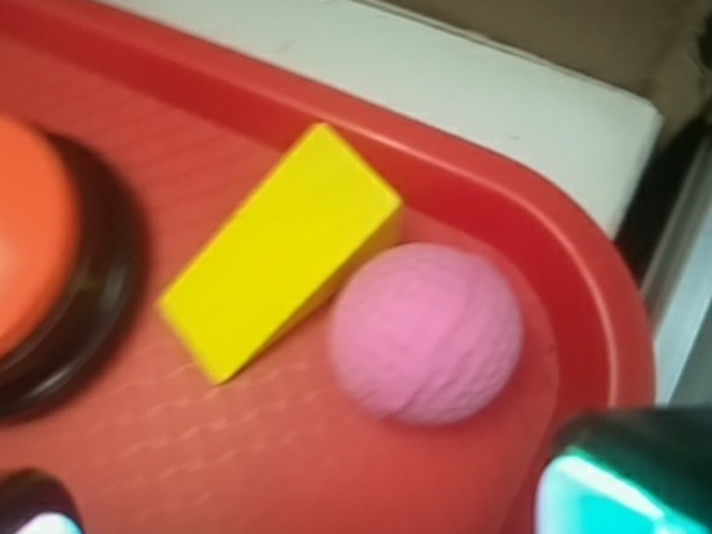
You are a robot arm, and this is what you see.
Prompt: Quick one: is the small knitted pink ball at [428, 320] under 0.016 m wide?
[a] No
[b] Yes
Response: [a]

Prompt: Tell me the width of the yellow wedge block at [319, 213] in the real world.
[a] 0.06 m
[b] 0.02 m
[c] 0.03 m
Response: [c]

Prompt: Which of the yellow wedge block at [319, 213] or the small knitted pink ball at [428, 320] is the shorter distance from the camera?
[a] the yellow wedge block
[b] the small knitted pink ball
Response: [b]

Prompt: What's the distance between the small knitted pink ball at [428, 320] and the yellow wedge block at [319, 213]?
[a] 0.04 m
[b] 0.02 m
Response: [a]

